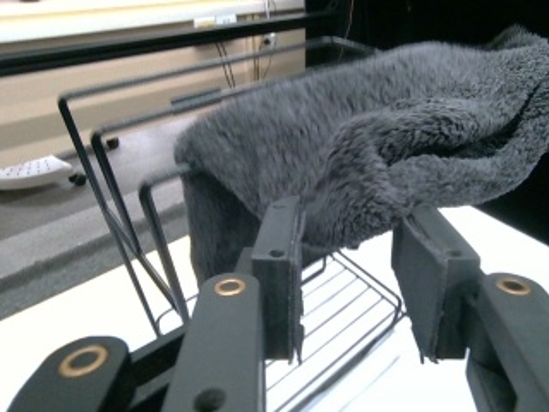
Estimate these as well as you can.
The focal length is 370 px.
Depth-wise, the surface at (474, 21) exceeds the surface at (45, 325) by sixty-nine centimetres.
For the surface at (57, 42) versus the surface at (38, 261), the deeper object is the surface at (38, 261).
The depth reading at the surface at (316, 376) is thirty-five centimetres.
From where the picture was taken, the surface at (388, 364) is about thirty-five centimetres away.
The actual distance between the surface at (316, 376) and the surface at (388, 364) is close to seven centimetres.
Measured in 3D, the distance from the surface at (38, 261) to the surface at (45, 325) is one hundred eight centimetres.
